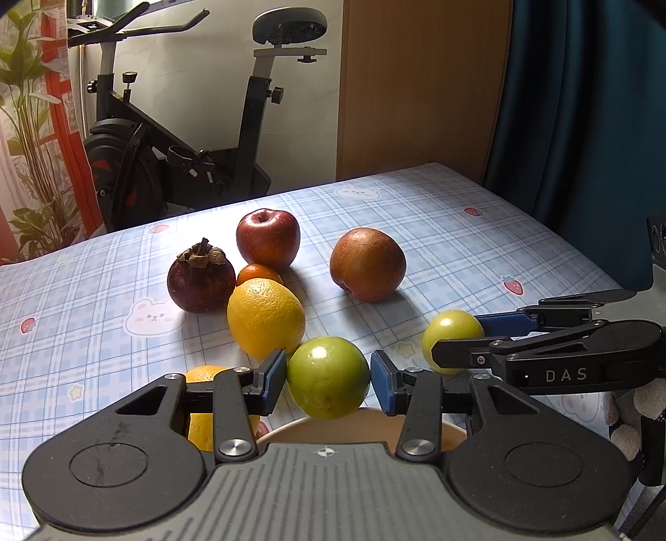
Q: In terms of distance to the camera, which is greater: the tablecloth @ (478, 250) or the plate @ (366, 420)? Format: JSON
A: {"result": "tablecloth"}
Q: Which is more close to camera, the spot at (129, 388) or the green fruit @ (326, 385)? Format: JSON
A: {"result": "green fruit @ (326, 385)"}
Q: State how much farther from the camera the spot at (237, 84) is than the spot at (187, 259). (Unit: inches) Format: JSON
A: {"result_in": 29.7}
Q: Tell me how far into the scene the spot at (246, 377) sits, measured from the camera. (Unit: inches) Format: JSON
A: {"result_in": 4.2}
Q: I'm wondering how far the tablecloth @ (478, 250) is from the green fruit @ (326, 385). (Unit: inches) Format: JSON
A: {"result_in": 11.9}
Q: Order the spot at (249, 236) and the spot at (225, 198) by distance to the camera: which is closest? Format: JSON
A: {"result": "spot at (249, 236)"}
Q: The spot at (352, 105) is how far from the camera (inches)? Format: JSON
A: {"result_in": 20.4}
